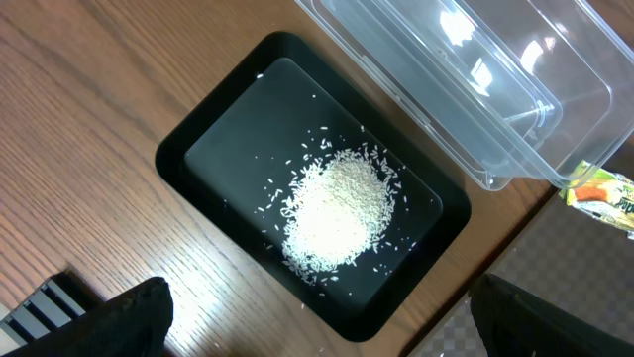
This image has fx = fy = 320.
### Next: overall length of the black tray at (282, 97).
approx. 295 mm

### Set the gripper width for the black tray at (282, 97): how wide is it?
approx. 204 mm

